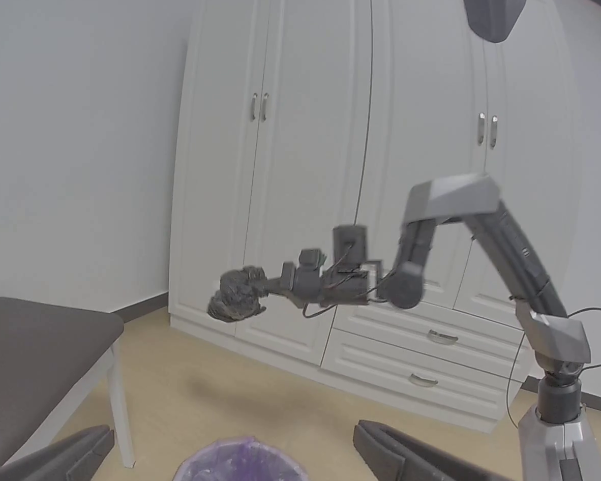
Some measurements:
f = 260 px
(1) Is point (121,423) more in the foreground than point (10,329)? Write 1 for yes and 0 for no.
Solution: 0
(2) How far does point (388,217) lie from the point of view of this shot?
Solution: 0.916m
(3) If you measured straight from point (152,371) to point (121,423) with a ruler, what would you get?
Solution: 0.479m
